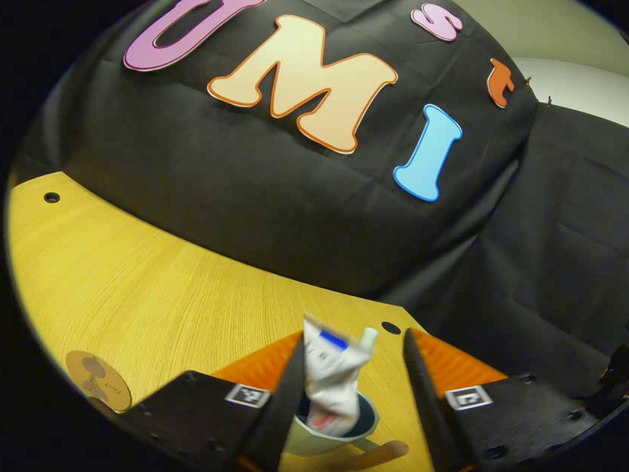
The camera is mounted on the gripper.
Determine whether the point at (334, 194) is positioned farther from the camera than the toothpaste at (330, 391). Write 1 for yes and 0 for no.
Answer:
1
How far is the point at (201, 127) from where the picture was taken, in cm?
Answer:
40
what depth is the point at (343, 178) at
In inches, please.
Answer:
20
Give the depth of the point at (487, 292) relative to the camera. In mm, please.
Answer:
573
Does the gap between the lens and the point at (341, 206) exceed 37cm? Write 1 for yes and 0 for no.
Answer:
1
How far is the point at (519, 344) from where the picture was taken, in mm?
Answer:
385
